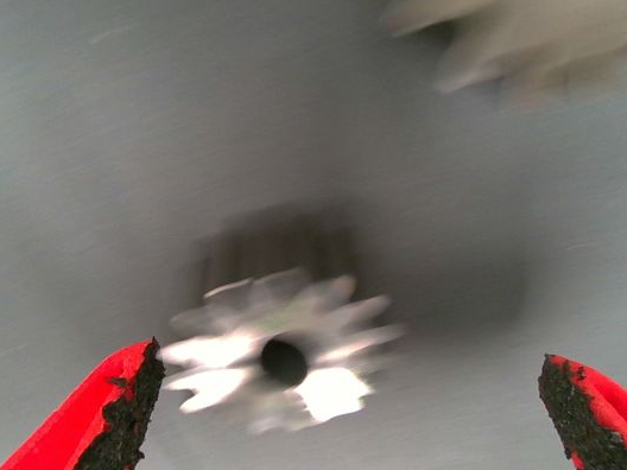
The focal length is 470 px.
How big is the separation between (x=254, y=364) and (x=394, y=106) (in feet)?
0.19

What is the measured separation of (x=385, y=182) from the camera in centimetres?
10.0

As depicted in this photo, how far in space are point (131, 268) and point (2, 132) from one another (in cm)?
3.7

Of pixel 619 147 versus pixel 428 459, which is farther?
pixel 428 459

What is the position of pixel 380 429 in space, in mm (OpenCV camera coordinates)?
(22, 64, 149)

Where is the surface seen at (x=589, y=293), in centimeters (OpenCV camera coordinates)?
(7.4, 1.6, 12.4)

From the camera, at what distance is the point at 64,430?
0.220 ft

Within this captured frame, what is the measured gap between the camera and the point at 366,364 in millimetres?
103

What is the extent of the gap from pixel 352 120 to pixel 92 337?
0.08 m

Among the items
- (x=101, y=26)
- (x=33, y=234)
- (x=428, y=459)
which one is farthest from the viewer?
(x=428, y=459)

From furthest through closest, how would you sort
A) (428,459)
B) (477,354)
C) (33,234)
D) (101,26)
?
(428,459) → (477,354) → (33,234) → (101,26)

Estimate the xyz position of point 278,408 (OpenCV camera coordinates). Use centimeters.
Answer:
(-0.8, 3.9, 10.1)

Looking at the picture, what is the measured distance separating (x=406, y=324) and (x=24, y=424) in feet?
0.38

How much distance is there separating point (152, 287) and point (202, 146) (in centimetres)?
3.8

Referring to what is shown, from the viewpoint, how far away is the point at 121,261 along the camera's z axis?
0.10 metres

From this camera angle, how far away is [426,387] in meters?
0.14

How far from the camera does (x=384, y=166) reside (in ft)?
0.32

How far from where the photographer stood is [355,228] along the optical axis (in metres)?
0.10

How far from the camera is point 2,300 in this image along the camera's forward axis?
0.11m

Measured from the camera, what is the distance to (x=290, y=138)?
0.09 m

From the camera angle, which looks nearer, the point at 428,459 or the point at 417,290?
the point at 417,290

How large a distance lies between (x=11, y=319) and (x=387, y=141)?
0.325 feet

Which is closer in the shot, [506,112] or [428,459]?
[506,112]
